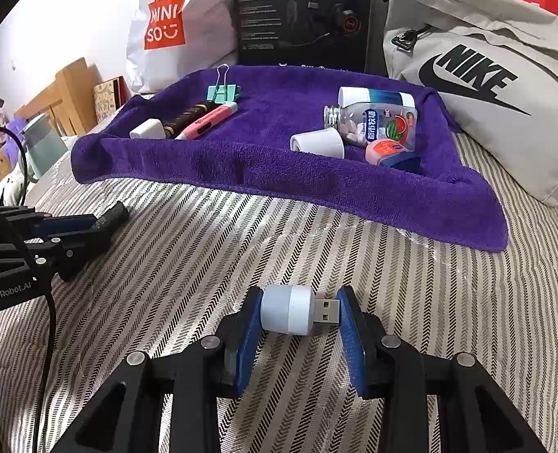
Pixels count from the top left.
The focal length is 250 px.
Operator: Which is the closer of the two, point (511,217) or point (274,58)?
Robot: point (511,217)
Operator: Which is the closer of the two, point (110,301) or point (98,172)?
Robot: point (110,301)
Operator: Which is the closer of the two, point (287,254) or point (232,201)?
Robot: point (287,254)
